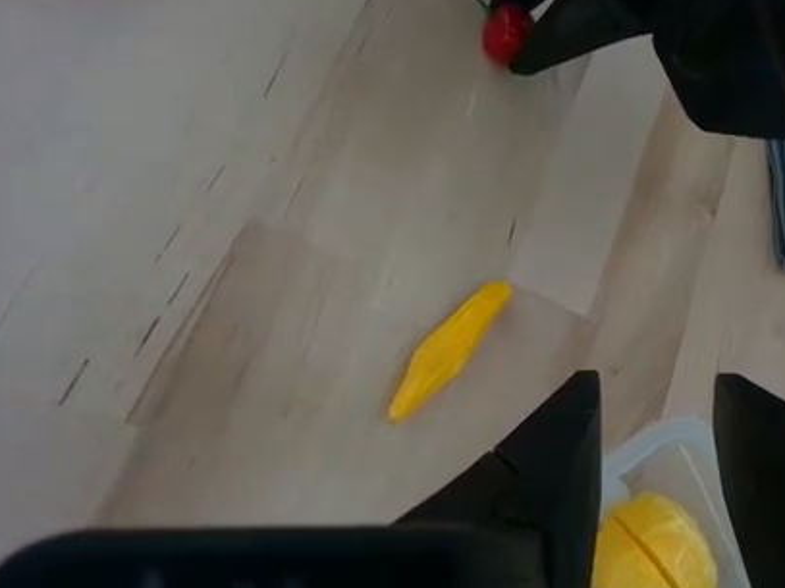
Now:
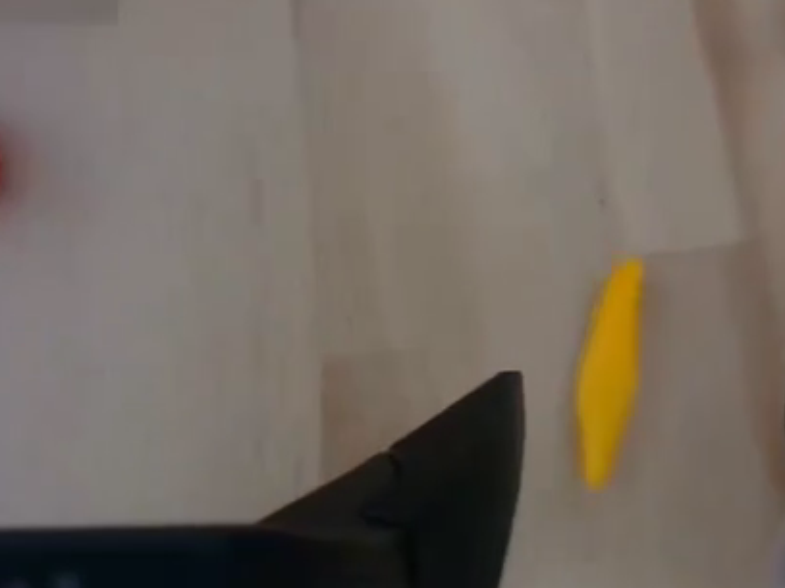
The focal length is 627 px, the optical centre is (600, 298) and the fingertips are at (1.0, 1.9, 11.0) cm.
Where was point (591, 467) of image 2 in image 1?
[395, 410]
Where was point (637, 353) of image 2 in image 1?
[473, 349]
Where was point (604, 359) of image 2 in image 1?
[448, 342]
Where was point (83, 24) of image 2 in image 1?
out of view
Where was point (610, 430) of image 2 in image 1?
[421, 392]
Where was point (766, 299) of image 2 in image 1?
[580, 364]
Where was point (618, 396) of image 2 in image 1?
[441, 372]
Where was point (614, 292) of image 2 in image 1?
[483, 298]
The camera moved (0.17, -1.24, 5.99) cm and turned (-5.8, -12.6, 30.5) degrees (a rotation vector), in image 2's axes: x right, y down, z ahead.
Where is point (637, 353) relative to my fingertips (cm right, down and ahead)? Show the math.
In image 1: (473, 349)
Lens distortion: small
With the camera's turn undone = (473, 349) rotated by (5.8, 12.6, -30.5) degrees = (633, 308)
Shift in y = 308 - 353 = -45 px
Pixels from centre = 308 - 298 = 10 px
Depth = (focal length * move down - pixels from centre * move ahead) / shift = (627 * (-1.24) - 10 * 5.99) / (-45) = (-777.48 - 59.9) / (-45) = -837.38 / (-45) = 18.6 cm
Right of the camera = (x - centre x) * depth / focal length = (637 - 600) * 18.6 / 627 = 1.1 cm
Down from the camera = (y - centre y) * depth / focal length = (353 - 298) * 18.6 / 627 = 1.6 cm
Offset = (right, down, depth) - fingertips = (1.1, 1.6, 18.6) - (1.0, 1.9, 11.0) = (0.1, -0.3, 7.6) cm
Would the fingertips close on that exact spot? no
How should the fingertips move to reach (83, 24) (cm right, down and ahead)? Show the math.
In image 1: out of view, so can't triangulate
Depth ≈ 17.8 cm
Right of the camera ≈ -14.9 cm
Down from the camera ≈ -7.9 cm
Offset = (right, down, depth) - fingertips = (-14.9, -7.9, 17.8) - (1.0, 1.9, 11.0) = (-15.9, -9.8, 6.8) cm
Would the fingertips close on that exact spot? no
